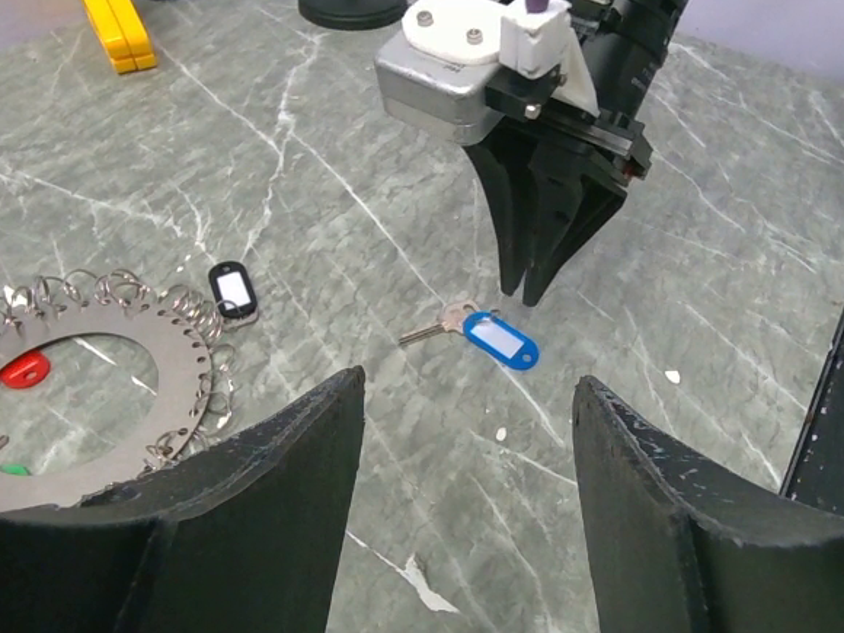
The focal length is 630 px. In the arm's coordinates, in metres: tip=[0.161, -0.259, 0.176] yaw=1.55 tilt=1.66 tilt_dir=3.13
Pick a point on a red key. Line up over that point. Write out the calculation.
Red key: at (25, 371)
Where the gripper would land: (453, 618)
Offset right in the image ≈ -0.234 m
Offset up in the image ≈ 0.113 m
Image right, in the arm's axes = (cos(yaw), sin(yaw)) = (cos(1.55), sin(1.55)) = (0.021, 1.000)
Image up, in the arm's axes = (-sin(yaw), cos(yaw)) = (-1.000, 0.021)
Move = offset right · image right + offset up · image up = -0.234 · (0.021, 1.000) + 0.113 · (-1.000, 0.021) = (-0.118, -0.232) m
Target = tip + move = (0.161, -0.259) + (-0.118, -0.232) = (0.043, -0.491) m
Length of the move = √((-0.118)² + (-0.232)²) = 0.260 m
Lined up before the move (within 0.02 m)? 0.260 ≥ 0.02, so no
